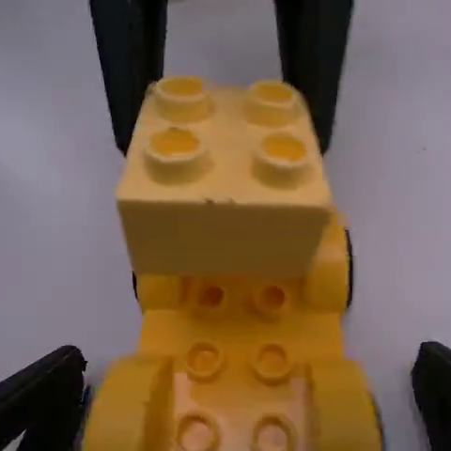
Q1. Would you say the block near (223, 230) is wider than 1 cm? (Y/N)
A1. Y

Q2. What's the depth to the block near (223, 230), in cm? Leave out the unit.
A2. 5.8

